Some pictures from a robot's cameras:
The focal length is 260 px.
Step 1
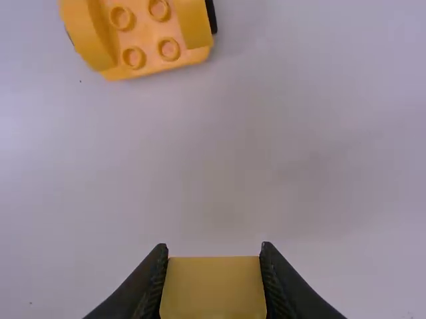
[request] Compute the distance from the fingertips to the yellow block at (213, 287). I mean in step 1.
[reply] Approx. 1.3 centimeters.
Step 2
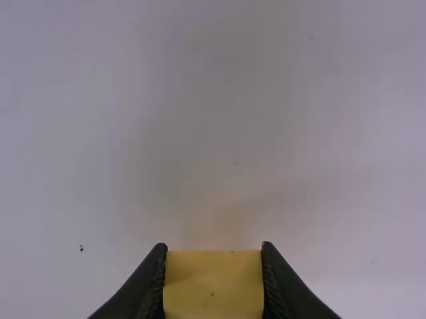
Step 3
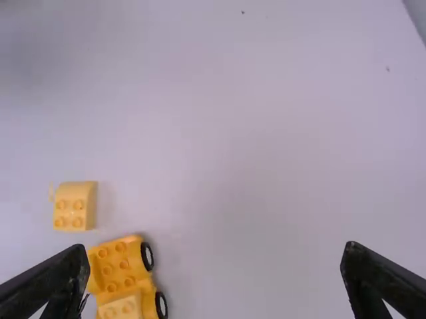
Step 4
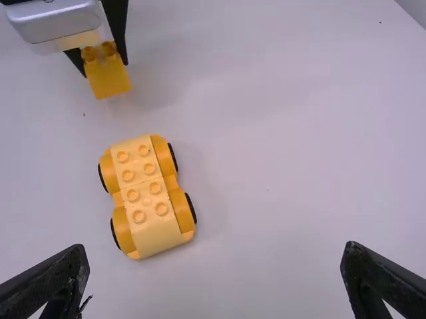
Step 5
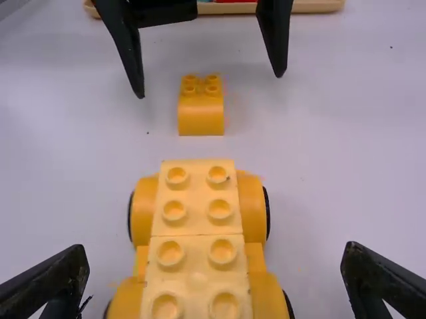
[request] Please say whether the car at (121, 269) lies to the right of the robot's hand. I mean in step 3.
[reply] No.
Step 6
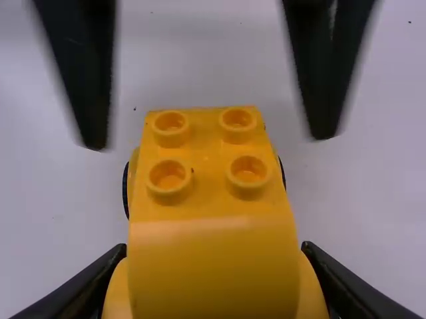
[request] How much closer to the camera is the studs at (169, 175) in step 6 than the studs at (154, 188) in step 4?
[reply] 12.9 centimeters.
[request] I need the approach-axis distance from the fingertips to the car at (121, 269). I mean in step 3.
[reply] Approx. 10.0 centimeters.
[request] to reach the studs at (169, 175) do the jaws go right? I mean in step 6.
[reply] No.
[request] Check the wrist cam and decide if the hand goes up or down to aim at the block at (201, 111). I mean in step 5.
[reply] Up.
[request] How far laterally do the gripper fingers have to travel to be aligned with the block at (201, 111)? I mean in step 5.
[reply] 1.0 centimeters left.
